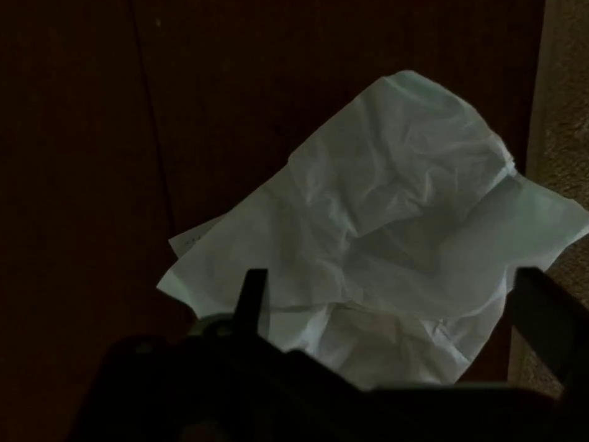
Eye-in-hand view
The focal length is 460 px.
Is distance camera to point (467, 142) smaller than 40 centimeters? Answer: Yes.
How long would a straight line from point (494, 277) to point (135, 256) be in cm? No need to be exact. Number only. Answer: 20
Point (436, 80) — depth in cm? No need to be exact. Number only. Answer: 24
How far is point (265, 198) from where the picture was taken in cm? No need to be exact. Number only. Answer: 26
